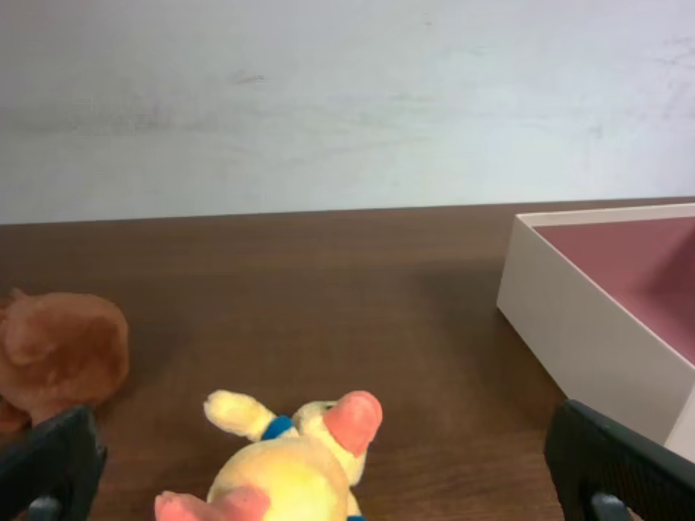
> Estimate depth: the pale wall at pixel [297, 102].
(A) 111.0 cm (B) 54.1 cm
(B)
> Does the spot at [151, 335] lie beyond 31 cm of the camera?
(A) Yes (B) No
(A)
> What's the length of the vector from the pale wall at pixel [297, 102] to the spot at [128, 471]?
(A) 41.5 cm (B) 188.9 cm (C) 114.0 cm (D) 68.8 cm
(A)
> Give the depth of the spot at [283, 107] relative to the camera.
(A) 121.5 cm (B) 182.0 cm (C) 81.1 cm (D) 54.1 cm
(D)
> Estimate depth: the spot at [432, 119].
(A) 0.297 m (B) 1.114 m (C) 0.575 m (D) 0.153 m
(C)
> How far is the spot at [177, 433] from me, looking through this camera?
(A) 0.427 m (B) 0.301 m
(B)
